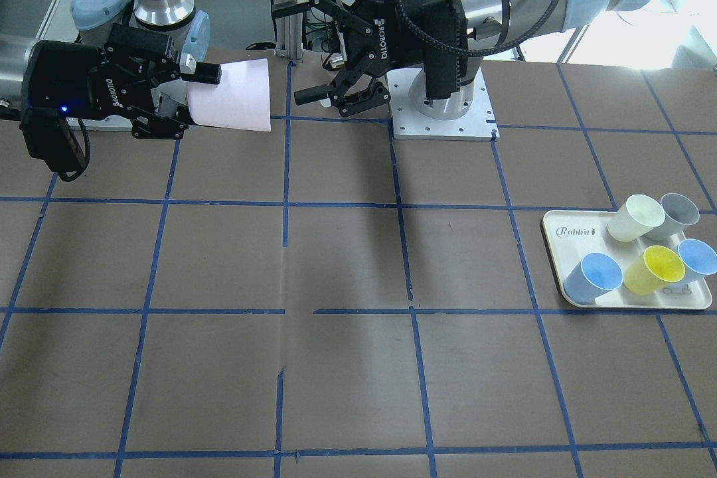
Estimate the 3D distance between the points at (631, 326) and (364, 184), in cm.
58.0
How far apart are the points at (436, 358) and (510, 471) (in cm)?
20.4
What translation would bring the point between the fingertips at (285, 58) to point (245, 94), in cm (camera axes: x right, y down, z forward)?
-4.1, 4.2, -1.2
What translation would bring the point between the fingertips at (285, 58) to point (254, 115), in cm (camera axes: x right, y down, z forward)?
-3.3, 6.0, 0.0
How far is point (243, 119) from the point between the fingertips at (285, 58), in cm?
7.8
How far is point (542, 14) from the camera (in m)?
0.443
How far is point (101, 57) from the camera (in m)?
0.457
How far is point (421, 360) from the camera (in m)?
0.820
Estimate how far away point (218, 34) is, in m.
2.283
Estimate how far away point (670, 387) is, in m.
0.818
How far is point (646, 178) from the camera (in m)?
1.045
